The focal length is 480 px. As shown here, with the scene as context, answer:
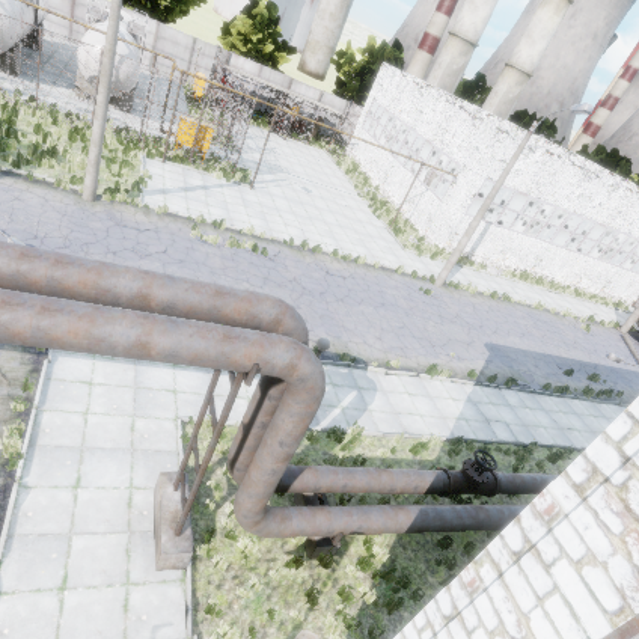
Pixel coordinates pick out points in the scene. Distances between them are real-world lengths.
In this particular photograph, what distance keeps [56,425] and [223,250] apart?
11.1m

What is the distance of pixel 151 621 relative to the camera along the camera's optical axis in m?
7.97

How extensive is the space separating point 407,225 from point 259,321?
86.9 ft

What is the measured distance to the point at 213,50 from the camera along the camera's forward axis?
41.3 metres

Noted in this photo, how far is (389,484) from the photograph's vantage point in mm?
11104

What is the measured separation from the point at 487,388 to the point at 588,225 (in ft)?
121

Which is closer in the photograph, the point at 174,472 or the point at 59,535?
the point at 59,535

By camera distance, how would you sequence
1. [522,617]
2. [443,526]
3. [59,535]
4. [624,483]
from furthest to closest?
[443,526]
[59,535]
[522,617]
[624,483]

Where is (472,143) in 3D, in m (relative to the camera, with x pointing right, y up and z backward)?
(9.26, 10.55, -29.62)

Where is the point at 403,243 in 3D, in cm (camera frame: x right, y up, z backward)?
(524, 471, -3038)

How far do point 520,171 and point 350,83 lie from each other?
1009 inches

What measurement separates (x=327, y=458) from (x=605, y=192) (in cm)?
3036

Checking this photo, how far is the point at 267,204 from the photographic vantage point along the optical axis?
26585 mm

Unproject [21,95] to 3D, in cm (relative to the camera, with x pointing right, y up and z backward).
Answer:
(-1498, 1123, -2488)

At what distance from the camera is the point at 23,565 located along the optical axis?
26.0 ft

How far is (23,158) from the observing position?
1976 centimetres

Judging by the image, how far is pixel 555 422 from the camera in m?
19.2

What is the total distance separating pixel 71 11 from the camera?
37658 millimetres

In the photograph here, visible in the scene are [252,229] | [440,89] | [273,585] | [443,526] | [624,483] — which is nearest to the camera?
[624,483]

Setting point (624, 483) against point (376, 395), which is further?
point (376, 395)

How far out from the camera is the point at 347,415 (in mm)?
14481

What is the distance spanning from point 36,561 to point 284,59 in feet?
147

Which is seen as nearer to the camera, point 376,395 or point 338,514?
point 338,514
